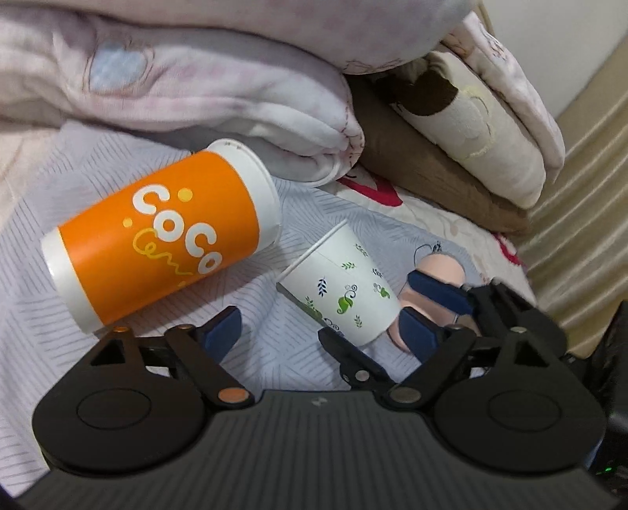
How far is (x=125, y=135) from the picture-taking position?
213mm

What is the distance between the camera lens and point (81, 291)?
0.328 ft

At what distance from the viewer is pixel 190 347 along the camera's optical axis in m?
0.082

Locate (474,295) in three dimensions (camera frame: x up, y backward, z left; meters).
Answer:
(-0.036, -0.173, -0.104)

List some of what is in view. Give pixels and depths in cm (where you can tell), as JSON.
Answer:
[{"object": "white cup", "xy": [345, 292], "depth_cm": 19.6}, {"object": "grey cloth", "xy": [35, 196]}, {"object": "orange cup", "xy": [165, 239], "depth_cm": 13.0}, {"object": "pink cup", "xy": [440, 271]}]

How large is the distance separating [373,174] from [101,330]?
0.457 m

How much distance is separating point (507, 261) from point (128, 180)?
79.2cm

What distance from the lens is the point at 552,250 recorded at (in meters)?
0.887

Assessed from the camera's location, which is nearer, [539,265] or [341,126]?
[341,126]

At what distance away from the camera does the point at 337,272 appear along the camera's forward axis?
0.195m

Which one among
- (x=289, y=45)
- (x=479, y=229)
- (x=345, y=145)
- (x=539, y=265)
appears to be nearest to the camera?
(x=289, y=45)

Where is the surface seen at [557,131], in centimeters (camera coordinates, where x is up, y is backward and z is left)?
(26.1, -48.0, -56.8)

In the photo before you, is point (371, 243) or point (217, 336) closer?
point (217, 336)

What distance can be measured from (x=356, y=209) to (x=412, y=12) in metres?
0.224

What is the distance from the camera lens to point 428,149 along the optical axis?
45.6 centimetres

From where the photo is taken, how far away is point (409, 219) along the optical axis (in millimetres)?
449

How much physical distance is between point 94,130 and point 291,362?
26.6cm

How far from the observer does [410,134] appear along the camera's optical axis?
0.433 m
